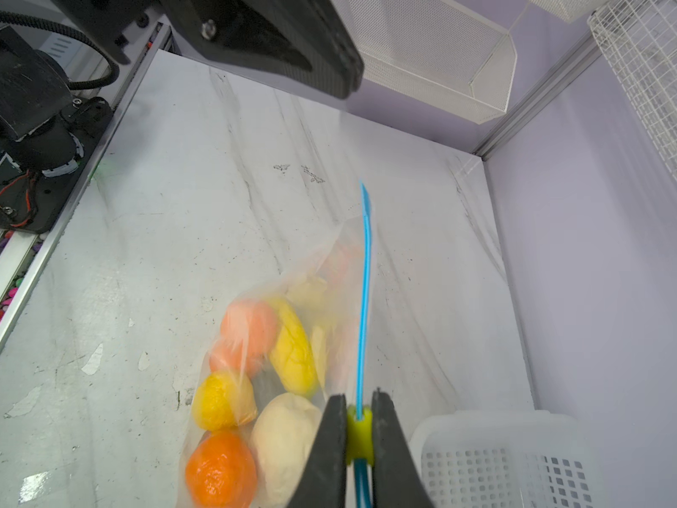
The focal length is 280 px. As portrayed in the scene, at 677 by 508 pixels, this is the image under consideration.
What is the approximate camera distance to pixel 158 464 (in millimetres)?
314

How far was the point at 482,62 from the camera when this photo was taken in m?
0.500

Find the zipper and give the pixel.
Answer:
(365, 286)

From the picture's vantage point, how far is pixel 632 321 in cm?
37.9

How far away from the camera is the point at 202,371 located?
35.3 centimetres

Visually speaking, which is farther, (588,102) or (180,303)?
(588,102)

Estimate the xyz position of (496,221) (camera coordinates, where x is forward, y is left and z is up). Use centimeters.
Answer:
(64.8, -37.4, 7.2)

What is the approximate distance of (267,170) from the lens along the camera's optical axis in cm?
48.5

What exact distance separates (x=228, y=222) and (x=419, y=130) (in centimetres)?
46.9

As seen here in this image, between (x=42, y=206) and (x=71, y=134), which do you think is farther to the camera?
(x=71, y=134)

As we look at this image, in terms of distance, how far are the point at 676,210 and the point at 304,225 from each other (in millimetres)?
519

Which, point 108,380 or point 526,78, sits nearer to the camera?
point 108,380

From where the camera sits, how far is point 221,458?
0.255m

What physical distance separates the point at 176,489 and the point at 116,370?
133mm

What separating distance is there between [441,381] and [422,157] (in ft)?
1.394

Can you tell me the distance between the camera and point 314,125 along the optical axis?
1.825ft

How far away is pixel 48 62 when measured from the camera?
30.7 cm

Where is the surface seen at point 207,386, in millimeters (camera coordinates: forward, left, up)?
(297, 129, -123)
